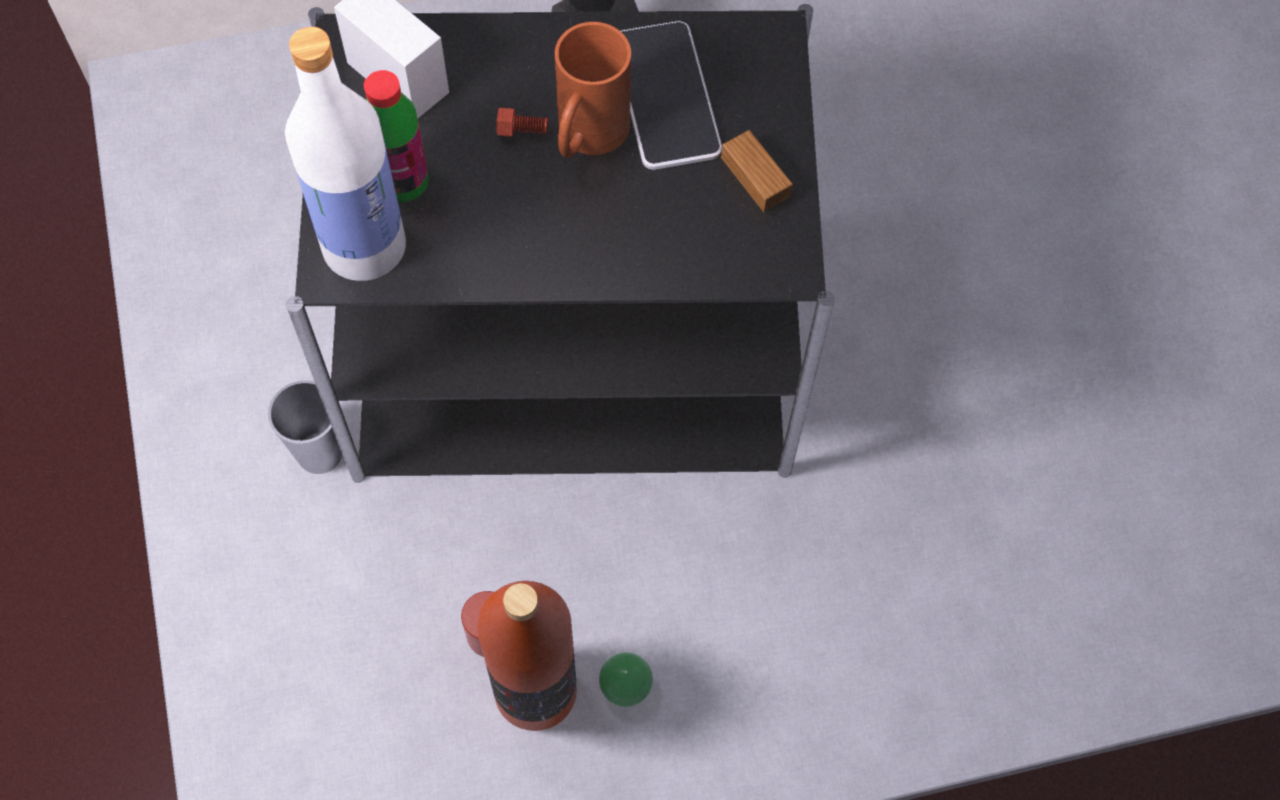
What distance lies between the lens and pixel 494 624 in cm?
154.7

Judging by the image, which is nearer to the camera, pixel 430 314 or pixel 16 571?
pixel 430 314

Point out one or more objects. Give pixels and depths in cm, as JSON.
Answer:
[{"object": "mug", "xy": [592, 103], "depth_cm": 150.5}, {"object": "block", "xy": [756, 170], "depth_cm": 154.9}]

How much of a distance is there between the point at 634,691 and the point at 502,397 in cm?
33.3

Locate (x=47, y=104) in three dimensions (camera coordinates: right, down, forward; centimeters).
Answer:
(-102.0, -50.9, 291.3)

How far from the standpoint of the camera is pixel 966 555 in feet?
6.101

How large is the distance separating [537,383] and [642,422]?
23.6 centimetres

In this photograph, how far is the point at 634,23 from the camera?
64.73 inches

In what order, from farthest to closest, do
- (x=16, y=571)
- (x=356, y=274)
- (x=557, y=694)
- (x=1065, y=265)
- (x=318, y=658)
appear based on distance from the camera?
(x=16, y=571) > (x=1065, y=265) > (x=318, y=658) > (x=557, y=694) > (x=356, y=274)

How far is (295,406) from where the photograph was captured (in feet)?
6.050

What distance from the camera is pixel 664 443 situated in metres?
1.905

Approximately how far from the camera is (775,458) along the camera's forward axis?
6.229ft

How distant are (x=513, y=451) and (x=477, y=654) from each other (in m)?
0.235

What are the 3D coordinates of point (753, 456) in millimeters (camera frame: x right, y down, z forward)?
(127, 63, 1899)

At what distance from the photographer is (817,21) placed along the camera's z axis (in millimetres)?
2155

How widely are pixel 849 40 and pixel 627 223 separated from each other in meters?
0.717

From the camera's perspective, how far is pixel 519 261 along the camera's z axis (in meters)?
1.533

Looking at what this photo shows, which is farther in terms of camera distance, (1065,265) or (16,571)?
(16,571)
